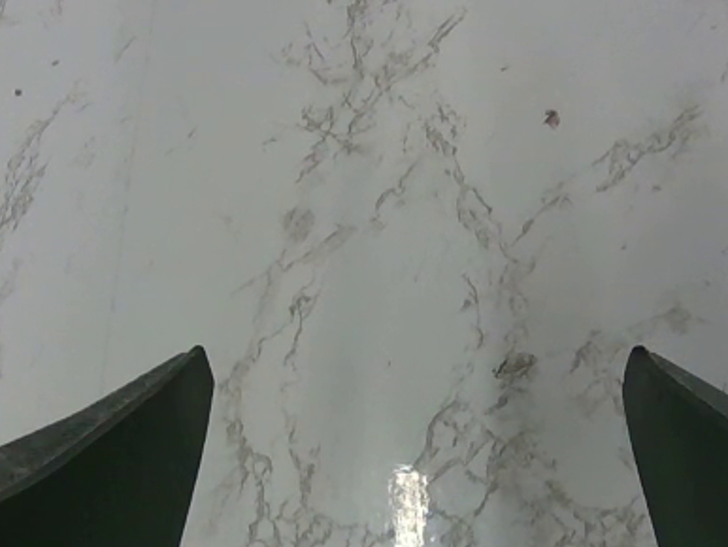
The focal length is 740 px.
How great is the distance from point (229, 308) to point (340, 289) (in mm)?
45

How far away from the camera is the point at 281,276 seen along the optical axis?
0.267 m

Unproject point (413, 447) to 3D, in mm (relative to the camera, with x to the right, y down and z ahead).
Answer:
(16, 54, 231)

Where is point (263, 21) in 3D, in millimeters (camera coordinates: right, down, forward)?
(-40, -102, 302)

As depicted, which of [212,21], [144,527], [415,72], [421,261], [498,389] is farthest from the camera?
[212,21]

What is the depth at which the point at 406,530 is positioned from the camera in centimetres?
22.5

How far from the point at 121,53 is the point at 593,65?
20.5 cm

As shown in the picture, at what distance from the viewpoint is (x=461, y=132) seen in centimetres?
25.2

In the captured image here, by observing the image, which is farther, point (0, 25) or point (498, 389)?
point (0, 25)

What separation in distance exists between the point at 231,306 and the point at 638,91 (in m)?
0.159

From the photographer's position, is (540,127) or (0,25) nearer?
(540,127)

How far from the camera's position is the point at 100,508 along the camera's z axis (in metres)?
0.104

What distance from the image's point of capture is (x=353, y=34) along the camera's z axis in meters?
0.282

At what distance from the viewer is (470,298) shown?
236 millimetres

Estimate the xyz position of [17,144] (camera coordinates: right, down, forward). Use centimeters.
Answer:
(-15.4, -5.8, 34.2)

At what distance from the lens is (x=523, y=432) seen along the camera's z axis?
8.58 inches

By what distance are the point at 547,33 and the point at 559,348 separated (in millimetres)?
109

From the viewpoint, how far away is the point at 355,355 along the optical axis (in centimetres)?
24.7

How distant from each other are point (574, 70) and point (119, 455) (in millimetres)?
193

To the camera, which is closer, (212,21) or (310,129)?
(310,129)

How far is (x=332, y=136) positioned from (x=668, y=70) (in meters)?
0.119

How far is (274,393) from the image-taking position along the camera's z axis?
10.08 inches

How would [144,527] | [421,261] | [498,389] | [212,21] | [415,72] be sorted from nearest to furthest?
[144,527] → [498,389] → [421,261] → [415,72] → [212,21]
